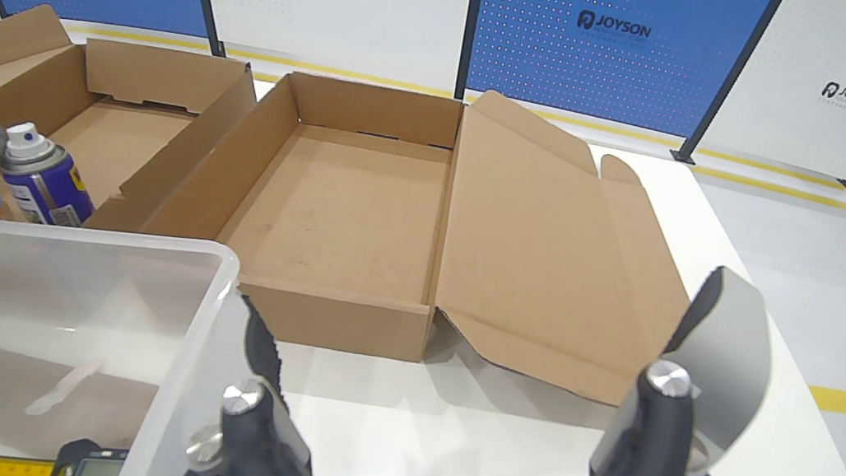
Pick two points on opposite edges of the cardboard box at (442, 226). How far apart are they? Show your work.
Actual size ≈ 48.2 cm
Endpoints: (187, 177), (676, 271)
Size in the image = √((676 - 187)² + (271 - 177)²) = 498 px
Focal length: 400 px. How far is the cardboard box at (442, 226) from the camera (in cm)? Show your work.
Distance = focal length × actual size / size in the image = 400 × 48.2 / 498 = 38.7 cm
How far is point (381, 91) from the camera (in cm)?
46.9
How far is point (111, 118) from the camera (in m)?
0.449
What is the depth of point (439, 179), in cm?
47.0
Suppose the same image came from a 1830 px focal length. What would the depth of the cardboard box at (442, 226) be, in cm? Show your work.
Distance = focal length × actual size / size in the image = 1830 × 48.2 / 498 = 177.1 cm
